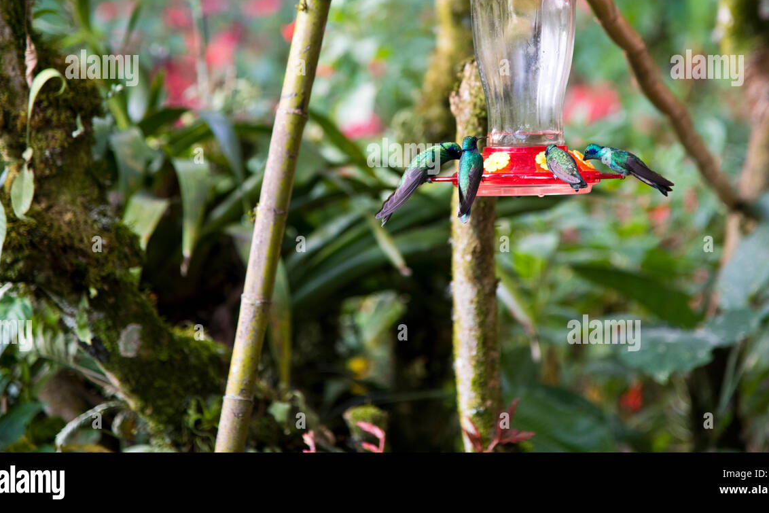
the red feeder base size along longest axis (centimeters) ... 18
